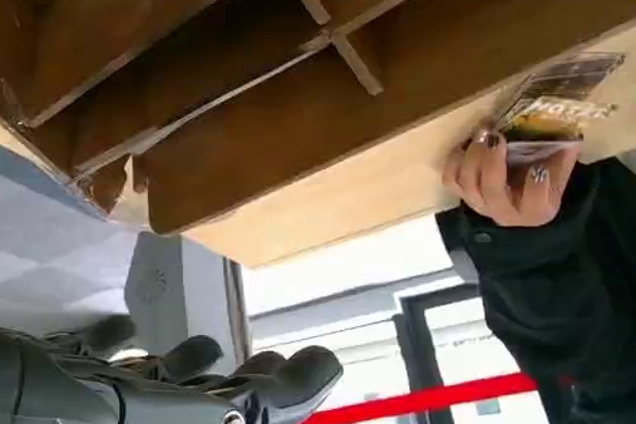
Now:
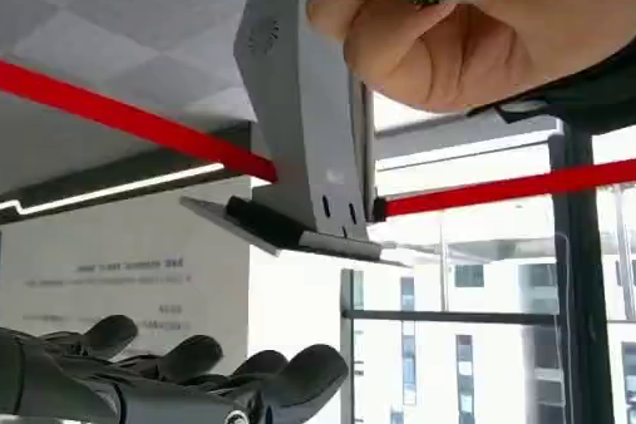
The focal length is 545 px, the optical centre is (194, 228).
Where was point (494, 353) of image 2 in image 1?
out of view
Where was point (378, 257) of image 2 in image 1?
out of view
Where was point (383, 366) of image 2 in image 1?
out of view
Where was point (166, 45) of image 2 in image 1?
[47, 258]
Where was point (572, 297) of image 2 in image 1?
out of view
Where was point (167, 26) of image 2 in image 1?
[49, 244]
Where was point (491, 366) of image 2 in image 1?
out of view
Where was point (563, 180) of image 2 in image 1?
[418, 401]
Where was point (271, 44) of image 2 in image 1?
[159, 294]
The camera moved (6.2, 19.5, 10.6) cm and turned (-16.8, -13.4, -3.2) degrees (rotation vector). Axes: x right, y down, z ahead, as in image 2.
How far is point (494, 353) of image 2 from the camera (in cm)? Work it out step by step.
Same point in image 1: out of view, so can't triangulate
Depth by eye ≈ 354.1 cm
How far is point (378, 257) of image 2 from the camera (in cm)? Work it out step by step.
Same point in image 1: out of view, so can't triangulate
Depth by eye ≈ 125.2 cm
